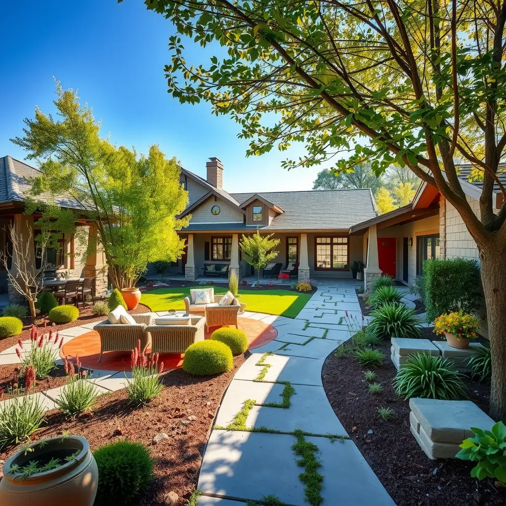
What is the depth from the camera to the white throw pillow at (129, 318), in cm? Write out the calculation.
Edge pixels: (121, 323), (136, 323)
Actual size parallel to the image plane ≈ 33.4 cm
Size in pixels = 136 - 121 = 15 px
Focal length ≈ 300 px
Distance from the camera = focal length * actual size / size in pixels = 300 * 33.4 / 15 = 668.0 cm
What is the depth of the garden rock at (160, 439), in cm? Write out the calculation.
Edge pixels: (152, 442), (168, 435)
Actual size parallel to the image plane ≈ 20.2 cm
Size in pixels = sqrt((168 - 152)^2 + (442 - 435)^2) = 17 px
Distance from the camera = focal length * actual size / size in pixels = 300 * 20.2 / 17 = 356.5 cm
